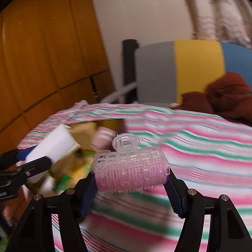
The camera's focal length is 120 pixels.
[request] Tell me which of the surface at x=231, y=132 and the pink hair roller @ x=131, y=170 sits nearer to the lens.
[reply] the pink hair roller @ x=131, y=170
[request] Which has the larger distance to the camera, the surface at x=118, y=216 or the striped tablecloth @ x=209, y=155?
[reply] the striped tablecloth @ x=209, y=155
[request] ok so the surface at x=71, y=201 and the tricolour chair @ x=189, y=70, which one is further away from the camera in this shot
[reply] the tricolour chair @ x=189, y=70
[request] Of the two, the surface at x=149, y=199 and the surface at x=184, y=114, which is closest to the camera?
[reply] the surface at x=149, y=199
[request] Depth reading at the surface at x=182, y=90?
[reply] 81 cm
[request] Estimate depth: the surface at x=37, y=154.
[reply] 14 cm
[request] Tell me how far it is between the striped tablecloth @ x=209, y=155 and the tricolour chair @ x=189, y=70.
[reply] 76 cm
[request] How far from the pink hair roller @ x=131, y=170 is the surface at x=37, y=154?
[reply] 15 cm
